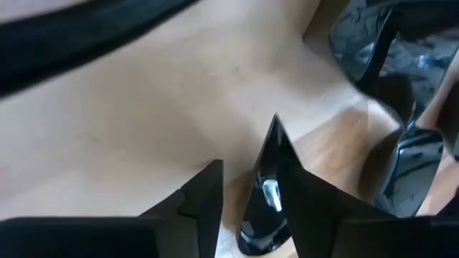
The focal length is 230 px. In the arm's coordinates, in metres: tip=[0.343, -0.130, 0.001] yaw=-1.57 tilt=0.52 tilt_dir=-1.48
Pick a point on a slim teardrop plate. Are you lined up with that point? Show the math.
Slim teardrop plate: at (265, 195)
Where the gripper would land: (252, 171)
Gap right in the picture ≈ 0.005 m
Gap up in the picture ≈ -0.012 m
Picture right, in the arm's axes = (cos(yaw), sin(yaw)) = (cos(-1.57), sin(-1.57)) = (0.001, -1.000)
Picture up, in the arm's axes = (-sin(yaw), cos(yaw)) = (1.000, 0.001)
Move = gap right × picture right + gap up × picture up = 0.005 × (0.001, -1.000) + (-0.012) × (1.000, 0.001) = (-0.012, -0.005) m
New position = tip + move = (0.343, -0.130) + (-0.012, -0.005) = (0.331, -0.135) m
Distance to move = √((-0.012)² + (-0.005)²) = 0.013 m
Lined up (within 0.02 m)? 0.013 < 0.02, so yes
